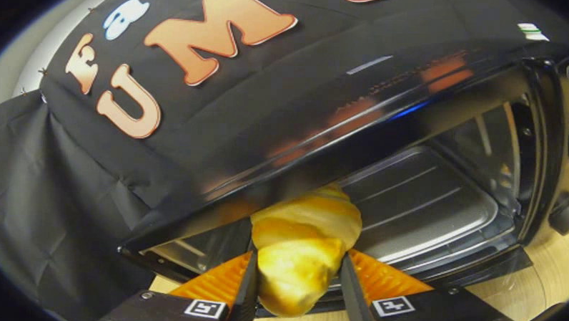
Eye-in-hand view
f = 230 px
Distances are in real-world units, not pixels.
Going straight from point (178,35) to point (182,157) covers 46.9 centimetres.
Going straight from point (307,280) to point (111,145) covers 99.7 centimetres.
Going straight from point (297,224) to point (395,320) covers 8.3 centimetres.
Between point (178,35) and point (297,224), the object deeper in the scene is point (178,35).
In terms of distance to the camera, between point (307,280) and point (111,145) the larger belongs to point (111,145).
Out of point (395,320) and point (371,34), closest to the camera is point (395,320).
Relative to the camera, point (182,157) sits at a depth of 77.1 centimetres.
